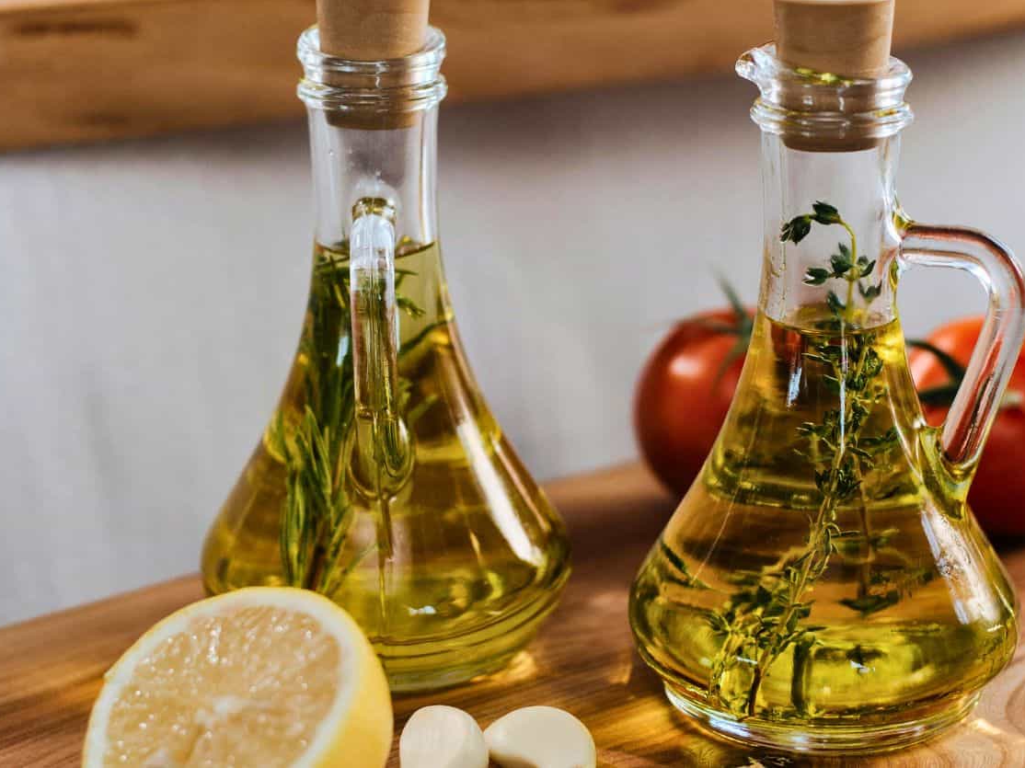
[request] how far away is the cork stopper at (834,26) from the camera in this shot
[reply] 53.8 cm
[request] how far away is the spot at (206,302) from the camera in this shot
[reply] 85.3 cm
[request] how far away is the bottle handle at (378,351) from the camera in this shot
[reply] 58.1 cm
[request] how far away is the thyme sprig at (831,475) from the camera in this shot
[reply] 56.5 cm
[request] how far away is the red tomato at (688,395) from the camera in this shot
[reply] 72.9 cm
[request] how far away is the glass oil cruet at (391,381) from the camera in this shot
[reply] 58.7 cm
